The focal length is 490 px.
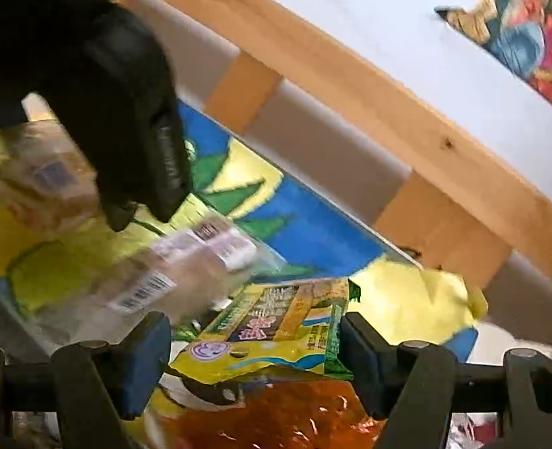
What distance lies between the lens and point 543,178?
0.45 meters

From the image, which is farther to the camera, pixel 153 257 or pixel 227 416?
pixel 153 257

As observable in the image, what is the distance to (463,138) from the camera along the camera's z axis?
394 mm

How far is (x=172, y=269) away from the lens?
9.20 inches

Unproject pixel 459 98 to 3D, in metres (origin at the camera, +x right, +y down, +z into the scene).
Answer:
(0.182, -0.123, 0.453)

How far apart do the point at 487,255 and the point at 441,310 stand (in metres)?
0.12

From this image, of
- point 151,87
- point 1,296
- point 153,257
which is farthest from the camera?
point 153,257

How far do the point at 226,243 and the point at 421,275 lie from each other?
153mm

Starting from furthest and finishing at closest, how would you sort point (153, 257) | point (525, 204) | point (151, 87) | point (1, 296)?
point (525, 204) > point (153, 257) > point (1, 296) > point (151, 87)

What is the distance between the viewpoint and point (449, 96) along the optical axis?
1.494ft

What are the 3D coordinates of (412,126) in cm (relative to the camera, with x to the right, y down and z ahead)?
(11.6, -8.2, 40.3)

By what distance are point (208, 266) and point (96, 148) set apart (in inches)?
4.25

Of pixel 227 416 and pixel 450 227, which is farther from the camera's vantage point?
pixel 450 227

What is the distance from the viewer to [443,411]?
72 mm

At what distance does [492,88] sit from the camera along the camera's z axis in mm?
445

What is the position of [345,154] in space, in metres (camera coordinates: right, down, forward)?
(0.063, -0.062, 0.440)

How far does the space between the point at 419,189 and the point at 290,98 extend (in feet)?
0.46

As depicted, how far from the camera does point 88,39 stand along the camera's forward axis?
11.8cm

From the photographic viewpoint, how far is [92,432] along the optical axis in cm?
6.3

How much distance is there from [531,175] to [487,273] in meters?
0.12

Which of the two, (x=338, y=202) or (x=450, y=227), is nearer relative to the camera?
(x=450, y=227)

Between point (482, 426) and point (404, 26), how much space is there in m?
0.37

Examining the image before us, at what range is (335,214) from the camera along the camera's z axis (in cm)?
37.1
